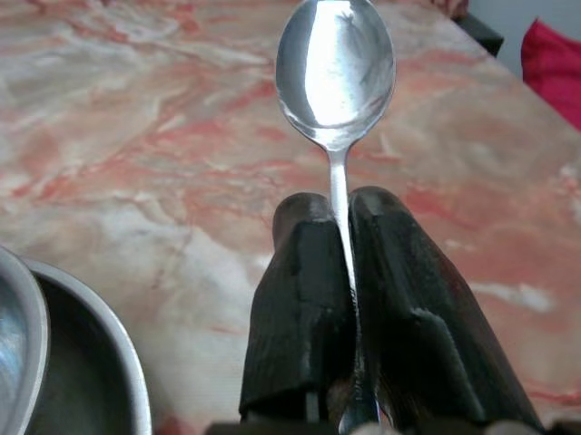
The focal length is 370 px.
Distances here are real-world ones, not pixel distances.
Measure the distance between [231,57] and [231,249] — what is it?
0.902 feet

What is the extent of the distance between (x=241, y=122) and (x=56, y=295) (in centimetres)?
20.0

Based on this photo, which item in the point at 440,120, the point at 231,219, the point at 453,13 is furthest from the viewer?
the point at 453,13

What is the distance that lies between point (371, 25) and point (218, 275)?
13.8cm

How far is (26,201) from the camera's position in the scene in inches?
9.16

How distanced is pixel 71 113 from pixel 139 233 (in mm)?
167

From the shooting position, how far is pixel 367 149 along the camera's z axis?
281mm

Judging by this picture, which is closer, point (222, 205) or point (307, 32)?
point (307, 32)

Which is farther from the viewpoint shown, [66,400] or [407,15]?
[407,15]

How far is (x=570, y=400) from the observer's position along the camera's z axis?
0.504ft

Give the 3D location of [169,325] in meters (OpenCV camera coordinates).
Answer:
(-0.058, 0.054, 0.173)

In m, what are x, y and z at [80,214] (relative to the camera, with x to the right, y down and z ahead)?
(-0.131, 0.001, 0.225)

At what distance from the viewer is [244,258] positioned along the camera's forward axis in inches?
7.95

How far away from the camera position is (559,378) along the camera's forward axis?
16.0 cm

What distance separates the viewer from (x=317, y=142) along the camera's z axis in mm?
119

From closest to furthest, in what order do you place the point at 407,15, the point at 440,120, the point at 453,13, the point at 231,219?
the point at 231,219 → the point at 440,120 → the point at 407,15 → the point at 453,13

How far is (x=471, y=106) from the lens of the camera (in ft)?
1.10

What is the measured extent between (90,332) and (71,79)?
0.31 meters

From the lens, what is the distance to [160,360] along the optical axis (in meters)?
0.16

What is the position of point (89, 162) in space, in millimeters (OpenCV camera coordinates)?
(-146, -37, 262)

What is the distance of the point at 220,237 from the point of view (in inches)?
8.38

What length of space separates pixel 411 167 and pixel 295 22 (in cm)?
17.5

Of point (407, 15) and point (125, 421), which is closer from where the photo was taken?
point (125, 421)
